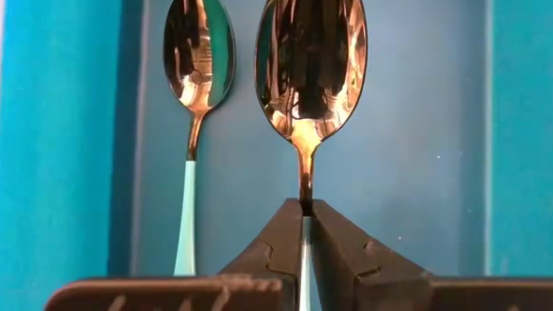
The distance from the camera to point [41, 127] comes out to 10.2 cm.
The distance from the camera to point [227, 209] comes out to 13.9 cm.
The distance from the camera to point [373, 192] comes out to 13.6 cm.
The distance from the camera to point [86, 234] comes out to 12.0 cm.
The distance from the camera to point [243, 43] comes out to 13.9 cm.
The distance from the camera to point [506, 257] comes out to 12.5 cm.
The depth of point [148, 148] is 14.1 cm.
